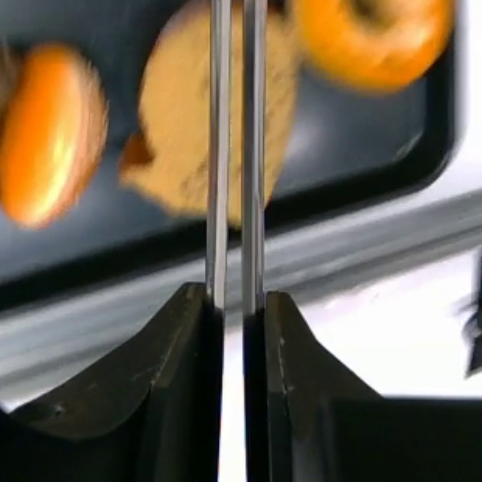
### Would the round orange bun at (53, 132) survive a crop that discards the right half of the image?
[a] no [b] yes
[b] yes

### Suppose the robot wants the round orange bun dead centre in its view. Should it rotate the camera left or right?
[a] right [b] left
[b] left

